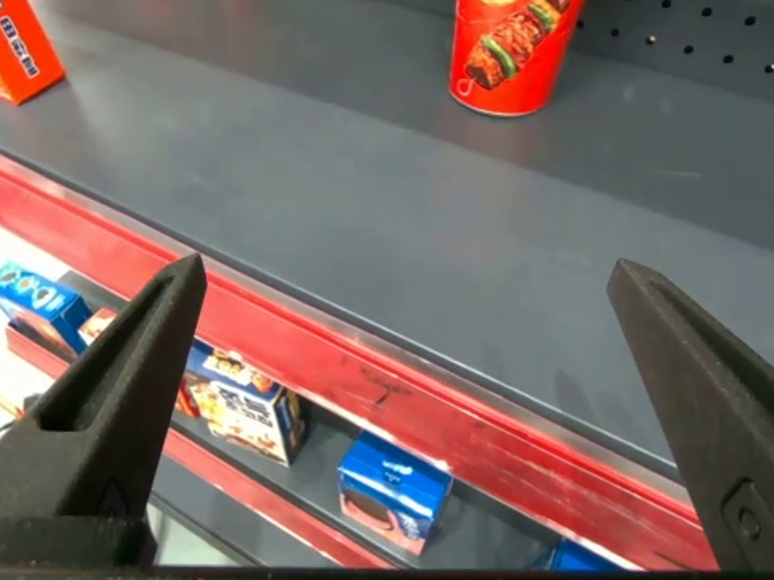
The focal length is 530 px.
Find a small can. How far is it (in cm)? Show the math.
Location: (513, 33)
Edges: (452, 58), (561, 58)
Size in pixels = 561 − 452 = 109 px
True size ≈ 6.9 cm
Distance = focal length × true size / size in pixels = 530 × 6.9 / 109 = 33.6 cm
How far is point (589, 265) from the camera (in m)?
0.294
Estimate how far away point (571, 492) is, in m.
0.230
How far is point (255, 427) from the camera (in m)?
0.533
